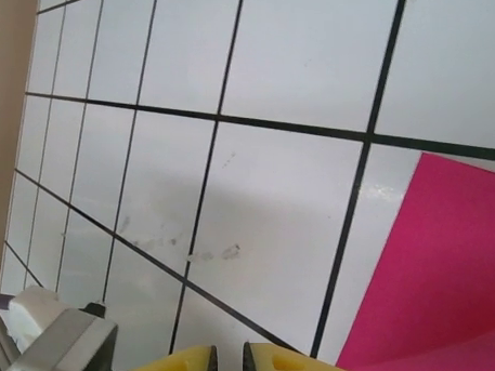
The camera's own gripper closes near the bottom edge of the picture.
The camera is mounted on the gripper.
how far is the magenta sheet located at (461, 326) off the gripper centerline, left or right in cm? -> 7.8 centimetres to the right to line up with the magenta sheet located at (461, 326).
How far does the hand have to reach forward to get level with the magenta sheet located at (461, 326) in cm? -> 4.2 centimetres from the fingertips.
